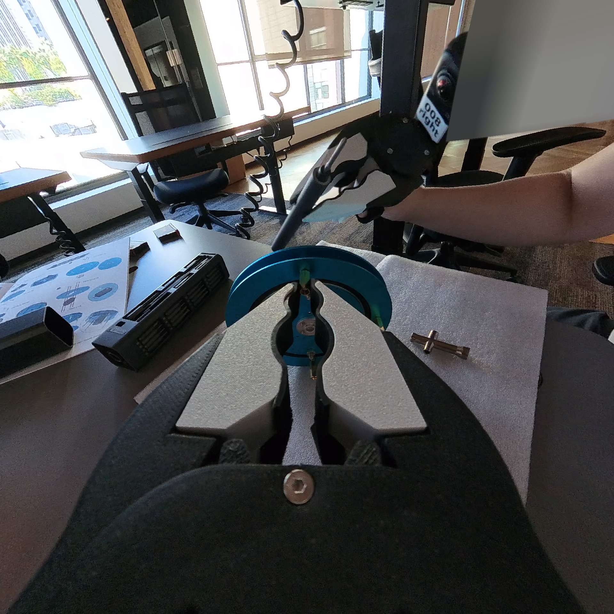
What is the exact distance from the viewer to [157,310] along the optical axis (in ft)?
0.898

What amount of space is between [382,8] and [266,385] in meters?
1.274

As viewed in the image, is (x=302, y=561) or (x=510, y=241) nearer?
(x=302, y=561)

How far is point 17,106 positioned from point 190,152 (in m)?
2.328

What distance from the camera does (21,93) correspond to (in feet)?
7.186

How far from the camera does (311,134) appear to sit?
4.560 metres

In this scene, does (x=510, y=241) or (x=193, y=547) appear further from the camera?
(x=510, y=241)

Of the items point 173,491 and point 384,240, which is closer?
point 173,491

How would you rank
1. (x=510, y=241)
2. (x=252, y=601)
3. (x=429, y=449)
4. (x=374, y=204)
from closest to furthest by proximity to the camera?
(x=252, y=601) → (x=429, y=449) → (x=374, y=204) → (x=510, y=241)

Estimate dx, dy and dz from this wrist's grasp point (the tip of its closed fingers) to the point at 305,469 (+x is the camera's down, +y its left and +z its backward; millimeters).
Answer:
(48, 0, 100)

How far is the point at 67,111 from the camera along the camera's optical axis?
2433mm

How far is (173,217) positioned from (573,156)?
12.590 feet

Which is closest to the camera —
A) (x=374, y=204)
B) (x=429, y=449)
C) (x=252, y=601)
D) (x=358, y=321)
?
(x=252, y=601)

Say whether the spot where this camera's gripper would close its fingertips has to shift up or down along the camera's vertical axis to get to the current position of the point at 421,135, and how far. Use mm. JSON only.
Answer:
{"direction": "up", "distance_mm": 167}

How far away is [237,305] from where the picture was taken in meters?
0.172

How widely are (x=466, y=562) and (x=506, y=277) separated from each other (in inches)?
63.42

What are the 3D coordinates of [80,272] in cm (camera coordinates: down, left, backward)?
(-5.8, 37.6, -42.7)

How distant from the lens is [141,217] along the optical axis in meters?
2.809

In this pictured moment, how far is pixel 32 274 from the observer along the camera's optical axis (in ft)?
1.463

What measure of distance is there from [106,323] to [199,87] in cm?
383.7

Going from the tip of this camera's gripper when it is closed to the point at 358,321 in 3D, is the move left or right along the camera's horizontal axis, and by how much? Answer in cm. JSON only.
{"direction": "right", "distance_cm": 2.1}

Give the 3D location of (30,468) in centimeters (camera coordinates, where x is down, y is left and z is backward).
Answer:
(12.8, 21.9, -20.5)

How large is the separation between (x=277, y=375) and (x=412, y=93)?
0.645 metres

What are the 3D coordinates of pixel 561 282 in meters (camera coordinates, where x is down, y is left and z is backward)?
(-0.118, -1.230, -1.244)

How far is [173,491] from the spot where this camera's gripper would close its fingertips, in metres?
0.117

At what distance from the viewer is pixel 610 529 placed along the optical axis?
0.134 m

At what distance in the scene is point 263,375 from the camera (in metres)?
0.079
